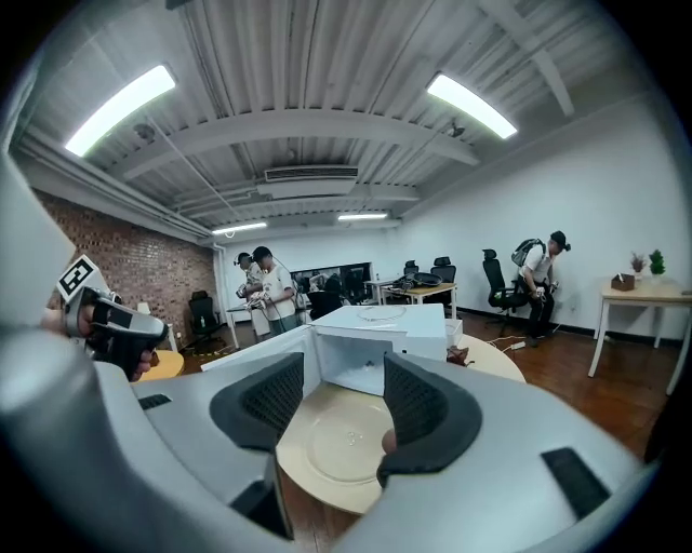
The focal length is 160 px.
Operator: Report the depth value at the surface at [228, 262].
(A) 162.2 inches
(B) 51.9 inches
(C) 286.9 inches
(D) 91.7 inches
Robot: A
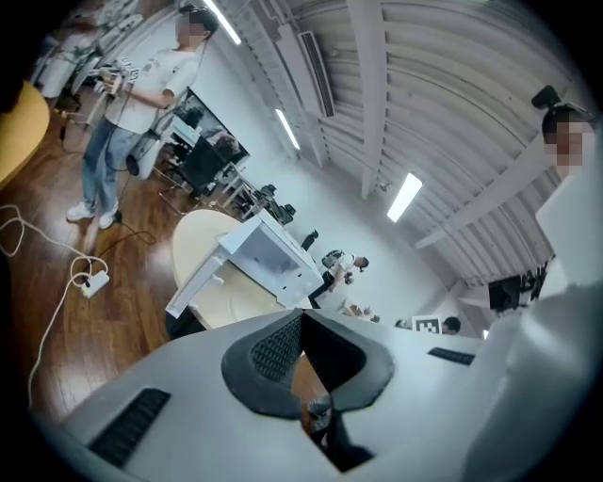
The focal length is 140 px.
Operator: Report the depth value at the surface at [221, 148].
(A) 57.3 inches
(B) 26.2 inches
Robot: A
